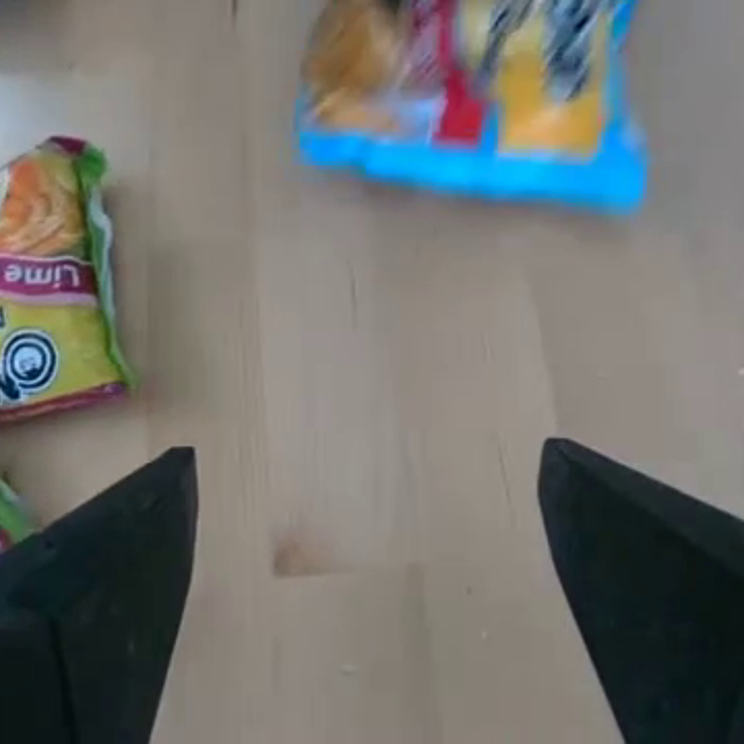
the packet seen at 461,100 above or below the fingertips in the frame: Above.
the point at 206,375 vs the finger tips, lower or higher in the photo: Higher.
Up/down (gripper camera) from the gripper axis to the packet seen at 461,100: Up.
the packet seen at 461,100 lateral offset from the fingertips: Right: 4.2 cm.
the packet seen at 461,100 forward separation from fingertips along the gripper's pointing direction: 14.0 cm.
